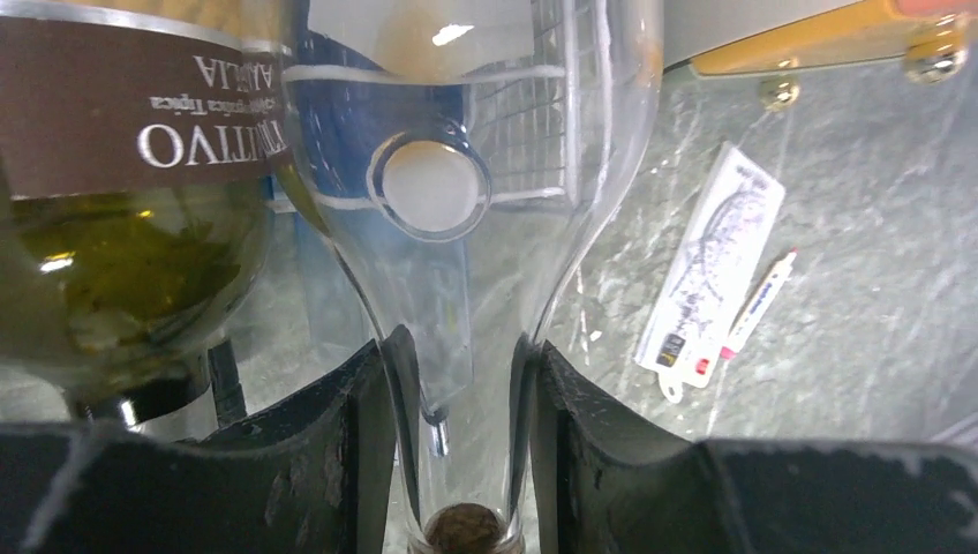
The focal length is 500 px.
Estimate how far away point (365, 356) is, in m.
0.12
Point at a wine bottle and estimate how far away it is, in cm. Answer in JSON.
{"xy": [137, 218], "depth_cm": 9.2}
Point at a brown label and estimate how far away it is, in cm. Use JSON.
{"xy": [134, 115], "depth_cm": 8.4}
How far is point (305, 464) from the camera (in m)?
0.06
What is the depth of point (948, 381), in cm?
57.5
